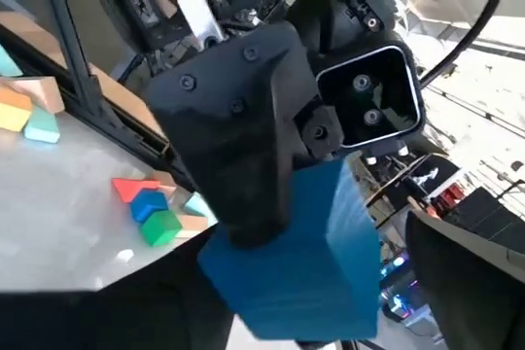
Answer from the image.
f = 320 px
Which way do you tap the pale teal block located at [42, 127], right or left in this view, to close the gap between it and the red block located at [128, 186]?

Right

If the wrist rolled 180 degrees so the camera is upside down, would the pale teal block located at [42, 127] show up to the right or left of the red block located at [128, 186]?

Right

Measuring distance in pixels from the image's bottom edge, which of the pale teal block located at [42, 127] or the red block located at [128, 186] is farther?

The pale teal block

